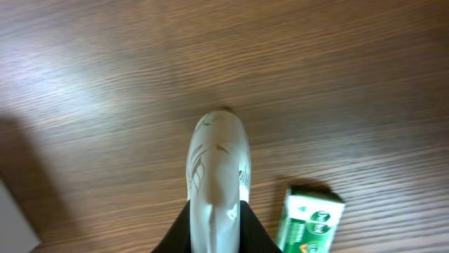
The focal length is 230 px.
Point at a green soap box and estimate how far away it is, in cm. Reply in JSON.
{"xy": [312, 213], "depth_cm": 23.6}
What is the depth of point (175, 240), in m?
0.06
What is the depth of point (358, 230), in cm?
26.7
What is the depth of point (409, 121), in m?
0.23
